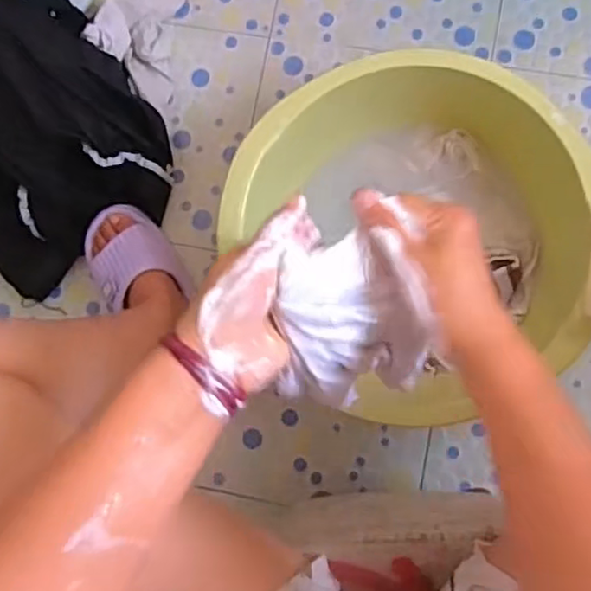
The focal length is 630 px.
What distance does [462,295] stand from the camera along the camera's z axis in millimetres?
346

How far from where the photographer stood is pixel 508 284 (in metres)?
0.704

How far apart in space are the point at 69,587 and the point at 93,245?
1.869 ft

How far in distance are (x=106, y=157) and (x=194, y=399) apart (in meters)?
0.522

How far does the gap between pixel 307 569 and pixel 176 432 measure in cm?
24.2

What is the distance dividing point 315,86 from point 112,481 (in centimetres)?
45.5

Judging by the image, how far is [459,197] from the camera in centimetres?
75.9

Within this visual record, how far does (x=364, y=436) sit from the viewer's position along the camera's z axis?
79.3cm

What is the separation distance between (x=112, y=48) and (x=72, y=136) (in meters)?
0.142

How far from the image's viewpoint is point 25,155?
29.89 inches

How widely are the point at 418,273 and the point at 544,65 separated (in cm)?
55.9

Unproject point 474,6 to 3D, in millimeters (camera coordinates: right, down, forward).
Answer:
(236, -380, 782)

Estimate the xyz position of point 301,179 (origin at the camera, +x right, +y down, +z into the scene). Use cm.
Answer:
(0.9, -13.3, 70.1)

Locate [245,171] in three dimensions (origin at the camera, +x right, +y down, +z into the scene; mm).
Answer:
(-50, -131, 650)

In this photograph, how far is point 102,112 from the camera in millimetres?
771

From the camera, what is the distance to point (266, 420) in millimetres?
814

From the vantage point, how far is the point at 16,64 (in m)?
0.714

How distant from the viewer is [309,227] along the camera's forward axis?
0.380 metres
